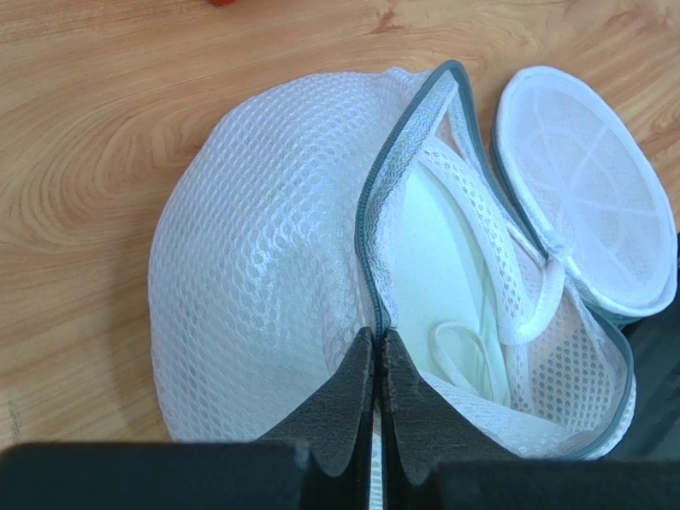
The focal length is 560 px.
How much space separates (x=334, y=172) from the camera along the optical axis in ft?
0.56

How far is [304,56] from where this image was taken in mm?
271

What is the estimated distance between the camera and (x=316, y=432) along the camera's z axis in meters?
0.08

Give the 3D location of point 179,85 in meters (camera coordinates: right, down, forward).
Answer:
(-0.066, -0.070, 0.238)

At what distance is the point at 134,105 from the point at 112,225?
50mm

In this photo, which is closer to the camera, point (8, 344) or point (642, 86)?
point (8, 344)

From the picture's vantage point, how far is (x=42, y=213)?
202mm

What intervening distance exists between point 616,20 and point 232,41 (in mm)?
324

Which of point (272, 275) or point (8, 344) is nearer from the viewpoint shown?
point (272, 275)

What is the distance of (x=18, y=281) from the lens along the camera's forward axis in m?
0.19

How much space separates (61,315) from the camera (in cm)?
19.6

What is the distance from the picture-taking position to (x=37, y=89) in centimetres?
21.2

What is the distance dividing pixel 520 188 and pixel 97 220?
198 mm

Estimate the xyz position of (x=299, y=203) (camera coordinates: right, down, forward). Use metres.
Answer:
(-0.011, -0.015, 0.164)

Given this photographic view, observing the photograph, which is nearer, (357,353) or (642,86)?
(357,353)

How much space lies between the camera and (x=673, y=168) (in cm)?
41.1

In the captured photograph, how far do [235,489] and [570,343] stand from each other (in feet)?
0.73
